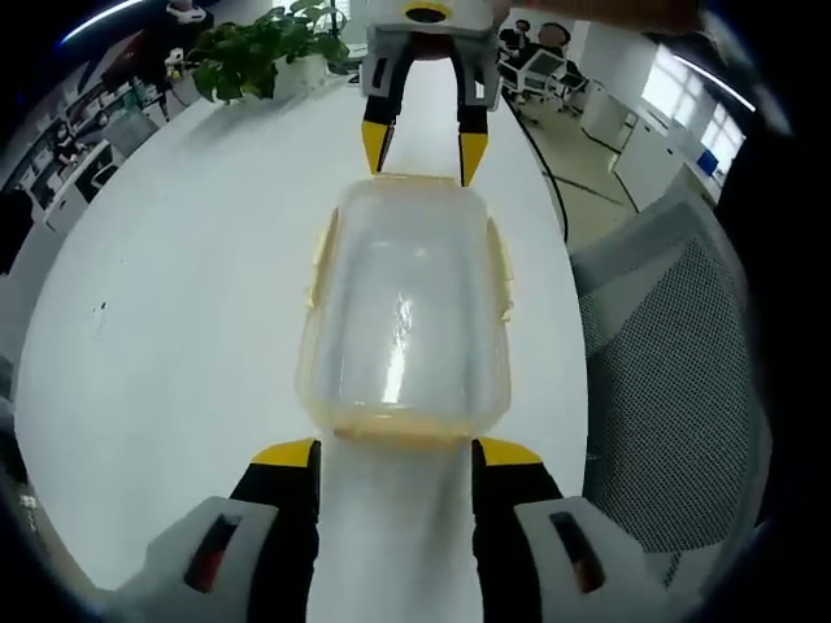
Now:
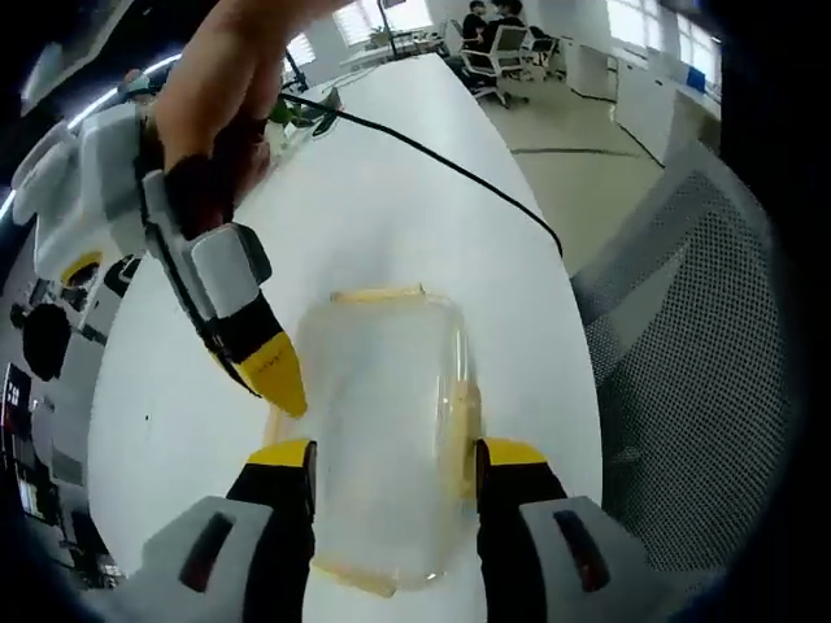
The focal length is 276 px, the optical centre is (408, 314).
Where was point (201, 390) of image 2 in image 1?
[183, 275]
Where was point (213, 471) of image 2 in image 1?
[177, 366]
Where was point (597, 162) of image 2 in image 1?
[583, 198]
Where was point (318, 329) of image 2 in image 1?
[345, 232]
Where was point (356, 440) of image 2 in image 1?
[375, 337]
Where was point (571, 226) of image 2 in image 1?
hidden
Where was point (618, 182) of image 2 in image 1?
[597, 221]
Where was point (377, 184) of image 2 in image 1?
[414, 138]
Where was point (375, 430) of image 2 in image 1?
[398, 329]
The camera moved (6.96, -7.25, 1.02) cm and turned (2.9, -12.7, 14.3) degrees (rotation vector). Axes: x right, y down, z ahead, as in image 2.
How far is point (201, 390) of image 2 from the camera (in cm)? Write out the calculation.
In image 1: (183, 275)
Lens distortion: too large to triangulate
Depth by eye ≈ 27.6 cm
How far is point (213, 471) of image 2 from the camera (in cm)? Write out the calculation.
In image 1: (177, 366)
Lens distortion: too large to triangulate
Depth by eye ≈ 21.6 cm
